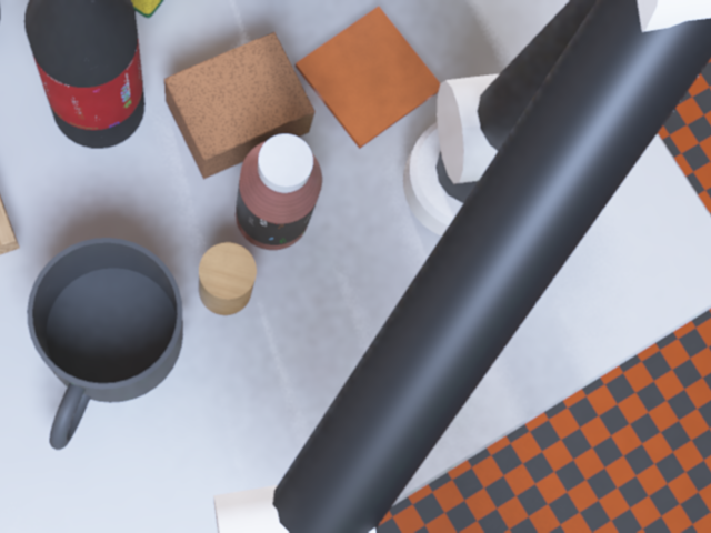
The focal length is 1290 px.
* **the tile at (368, 77) depth:** 85.0 centimetres
* **greater camera distance (the bottle at (278, 192), the point at (618, 277)):** the point at (618, 277)
* **distance from camera to the point at (142, 525):** 77.9 centimetres
* **the point at (710, 341) distance from viewpoint:** 150.2 centimetres
* **the point at (323, 162) distance from viewpoint:** 84.1 centimetres
* **the point at (147, 2) distance from viewpoint:** 82.1 centimetres
